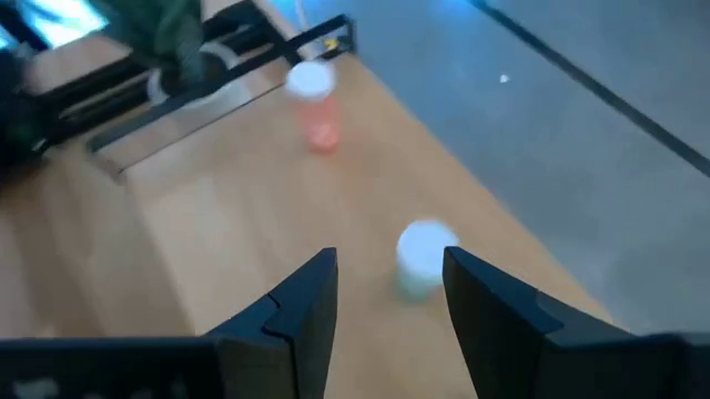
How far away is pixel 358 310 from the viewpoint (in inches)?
8.01

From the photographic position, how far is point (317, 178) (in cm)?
24.3

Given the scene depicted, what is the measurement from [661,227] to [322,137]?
145.7 centimetres

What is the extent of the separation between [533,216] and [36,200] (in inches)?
50.90

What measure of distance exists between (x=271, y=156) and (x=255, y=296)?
0.097m

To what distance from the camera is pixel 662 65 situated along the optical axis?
1574 millimetres

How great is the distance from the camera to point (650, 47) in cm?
162.8

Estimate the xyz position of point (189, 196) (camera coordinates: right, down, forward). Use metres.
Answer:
(-0.117, -0.003, 0.239)

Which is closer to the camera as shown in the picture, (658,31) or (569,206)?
(569,206)

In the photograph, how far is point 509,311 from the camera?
68mm

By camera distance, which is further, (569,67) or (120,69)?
(569,67)

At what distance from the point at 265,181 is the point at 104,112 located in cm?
34.6

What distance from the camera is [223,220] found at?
230mm

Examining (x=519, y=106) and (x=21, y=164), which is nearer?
(x=21, y=164)

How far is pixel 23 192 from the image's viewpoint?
0.410m

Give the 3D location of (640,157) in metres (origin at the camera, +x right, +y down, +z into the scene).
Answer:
(1.066, -0.165, 1.358)

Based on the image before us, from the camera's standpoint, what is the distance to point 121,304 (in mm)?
351

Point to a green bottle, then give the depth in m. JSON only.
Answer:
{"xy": [423, 257], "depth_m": 0.151}
